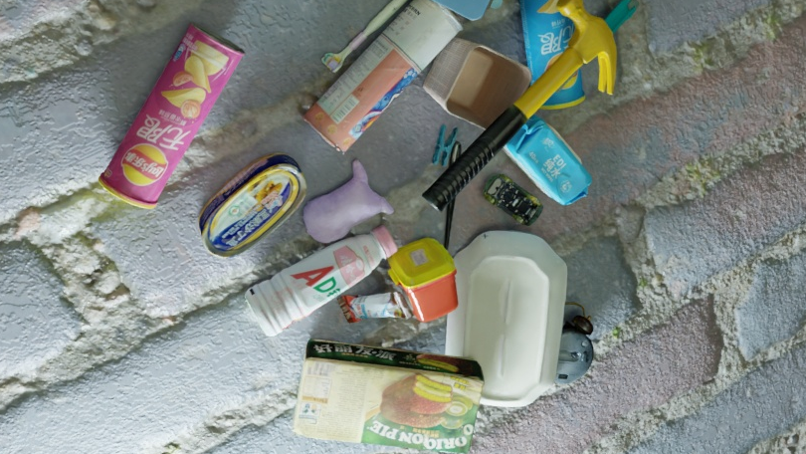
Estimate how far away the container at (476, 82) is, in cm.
113.1
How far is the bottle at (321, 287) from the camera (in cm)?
116.4
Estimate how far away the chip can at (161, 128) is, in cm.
104.4
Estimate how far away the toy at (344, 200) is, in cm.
116.1
